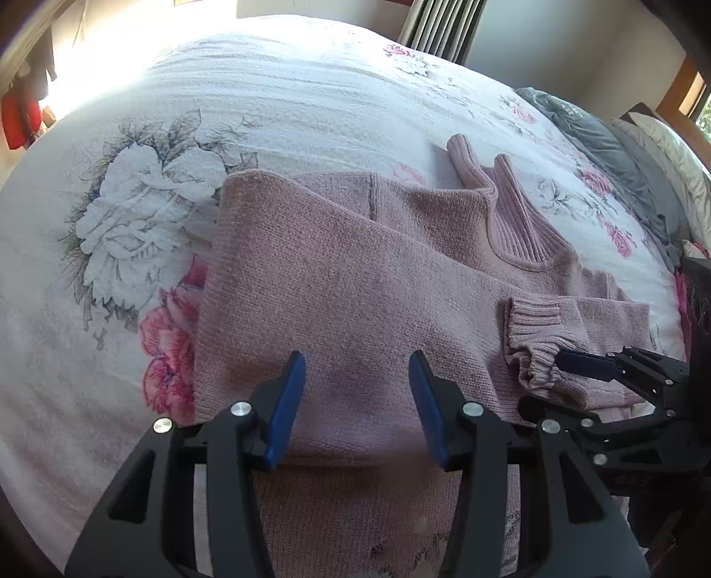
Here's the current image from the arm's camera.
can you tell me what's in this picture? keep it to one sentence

a pink knit sweater is partly folded on a white floral bedspread, with black and blue gripper fingers in front of it and another black gripper at the right.

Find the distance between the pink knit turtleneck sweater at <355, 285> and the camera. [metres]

About 0.147 metres.

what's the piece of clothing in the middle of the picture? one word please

sweater

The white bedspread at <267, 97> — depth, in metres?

About 0.230 metres.

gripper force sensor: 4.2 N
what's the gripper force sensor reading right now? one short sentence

the gripper force sensor reads 4.2 N.

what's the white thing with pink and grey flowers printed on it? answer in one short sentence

it's a bedspread.

